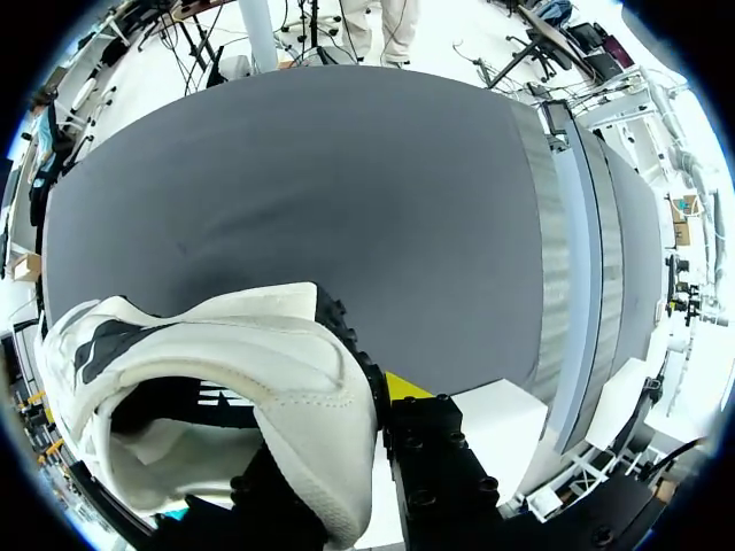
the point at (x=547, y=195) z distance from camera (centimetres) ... 43
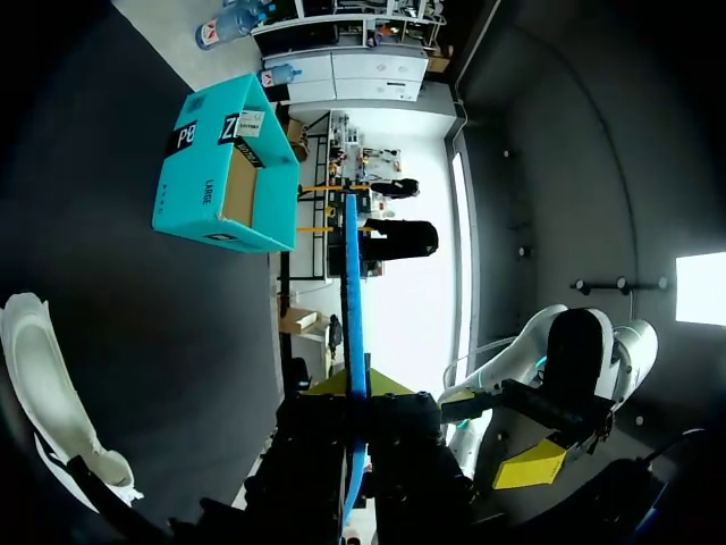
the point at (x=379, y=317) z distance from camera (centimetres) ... 318
